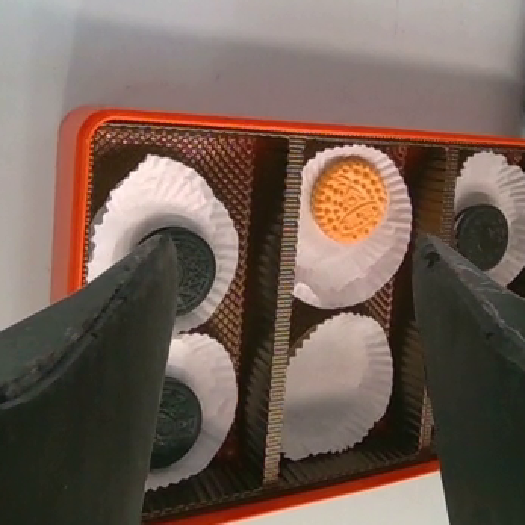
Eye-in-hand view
### If the round orange cookie @ (x=347, y=194) tows the black cookie @ (x=195, y=259) behind it, which way is the pair heading in the image, left or right?
right

### Which way would you flick the round orange cookie @ (x=347, y=194), right or left from the camera's view, to shrink its gap to the dark round cookie @ (x=177, y=425)?
left

### From which side should air be blown at the dark round cookie @ (x=177, y=425) to move it toward the photo's middle, right or left?
left

